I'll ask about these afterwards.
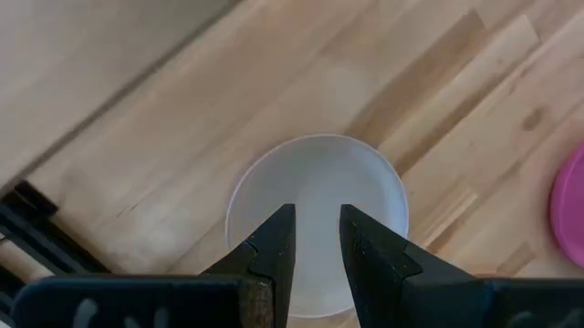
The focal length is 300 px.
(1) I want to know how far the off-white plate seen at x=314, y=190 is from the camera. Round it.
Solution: The off-white plate seen at x=314, y=190 sits about 0.30 m away.
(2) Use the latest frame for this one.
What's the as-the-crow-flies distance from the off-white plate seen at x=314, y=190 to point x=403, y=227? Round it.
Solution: I'd say 0.10 m.
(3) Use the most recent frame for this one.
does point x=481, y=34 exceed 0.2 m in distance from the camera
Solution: Yes
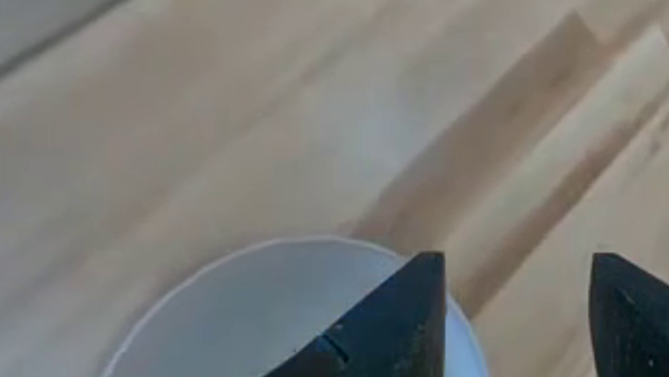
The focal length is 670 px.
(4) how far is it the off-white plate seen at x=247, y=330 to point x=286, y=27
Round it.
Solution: I get 0.15 m.
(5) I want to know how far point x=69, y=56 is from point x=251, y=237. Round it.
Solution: My estimate is 0.11 m.
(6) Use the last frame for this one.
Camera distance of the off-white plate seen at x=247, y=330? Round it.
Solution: I'd say 0.33 m.
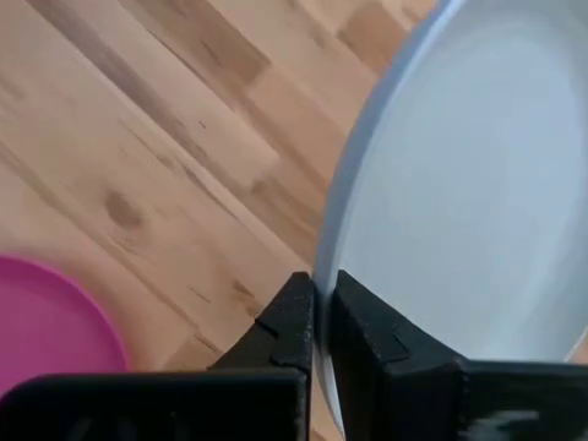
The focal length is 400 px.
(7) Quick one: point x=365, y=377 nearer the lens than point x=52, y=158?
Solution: Yes
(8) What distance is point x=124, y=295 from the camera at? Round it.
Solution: About 0.29 m from the camera.
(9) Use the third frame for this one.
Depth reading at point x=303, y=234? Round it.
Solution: Point x=303, y=234 sits about 0.29 m away.
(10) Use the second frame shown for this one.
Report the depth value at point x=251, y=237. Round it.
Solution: About 0.33 m from the camera.
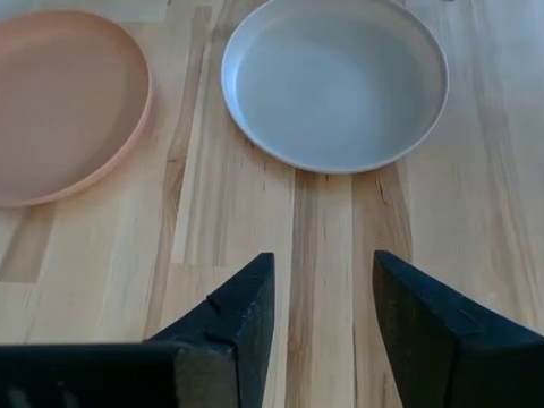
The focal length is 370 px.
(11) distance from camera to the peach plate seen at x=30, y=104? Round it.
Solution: Roughly 0.33 m.
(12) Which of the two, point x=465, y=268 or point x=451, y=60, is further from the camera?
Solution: The farther one is point x=451, y=60.
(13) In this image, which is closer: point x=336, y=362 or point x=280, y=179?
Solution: Point x=336, y=362 is the nearer one.
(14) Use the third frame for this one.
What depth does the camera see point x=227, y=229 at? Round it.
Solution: I'd say 0.29 m.
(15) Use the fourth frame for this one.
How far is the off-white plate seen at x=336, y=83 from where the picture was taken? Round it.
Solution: Somewhere near 0.32 m.
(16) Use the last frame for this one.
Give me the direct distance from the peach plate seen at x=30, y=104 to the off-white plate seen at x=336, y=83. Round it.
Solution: I'd say 0.27 m.
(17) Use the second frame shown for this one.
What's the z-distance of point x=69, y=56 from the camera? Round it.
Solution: Depth: 0.32 m.
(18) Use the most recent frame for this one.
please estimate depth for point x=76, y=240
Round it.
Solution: It's about 0.28 m away.
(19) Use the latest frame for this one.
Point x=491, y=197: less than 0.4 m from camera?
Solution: Yes
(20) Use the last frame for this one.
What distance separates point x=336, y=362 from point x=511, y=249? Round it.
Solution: Straight line: 0.15 m.
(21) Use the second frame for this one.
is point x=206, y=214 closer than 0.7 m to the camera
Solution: Yes
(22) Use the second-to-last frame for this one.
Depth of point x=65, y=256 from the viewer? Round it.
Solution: Roughly 0.29 m.
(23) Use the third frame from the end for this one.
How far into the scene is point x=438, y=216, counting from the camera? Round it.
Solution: Maybe 0.36 m.
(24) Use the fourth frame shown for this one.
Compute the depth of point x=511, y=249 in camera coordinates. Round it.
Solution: Its depth is about 0.26 m.
